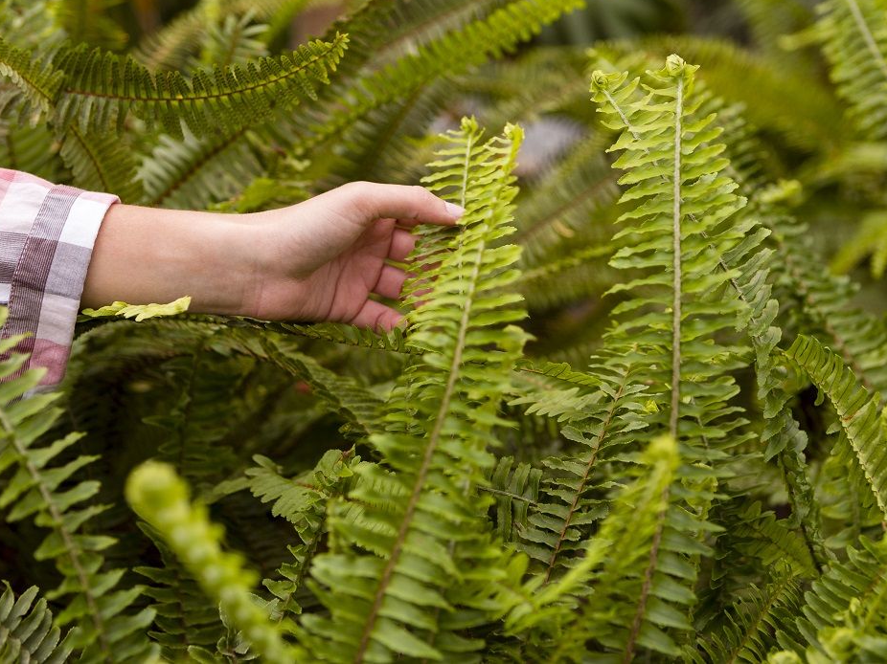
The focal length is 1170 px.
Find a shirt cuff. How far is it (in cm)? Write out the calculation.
Position in the image: (42, 257)
Edge pixels: (30, 175), (56, 382)
Span in the image = √((56 − 30)² + (382 − 175)²) = 209 px
Actual span ≈ 12.9 cm
Distance = focal length × actual span ÷ span in the image = 1170 × 12.9 ÷ 209 = 72.2 cm
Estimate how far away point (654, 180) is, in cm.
68.4
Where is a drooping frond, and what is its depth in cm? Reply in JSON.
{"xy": [150, 94], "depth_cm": 78.6}
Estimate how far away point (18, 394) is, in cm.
59.2
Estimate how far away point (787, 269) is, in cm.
87.3
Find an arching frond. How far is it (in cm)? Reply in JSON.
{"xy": [876, 436], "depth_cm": 69.0}
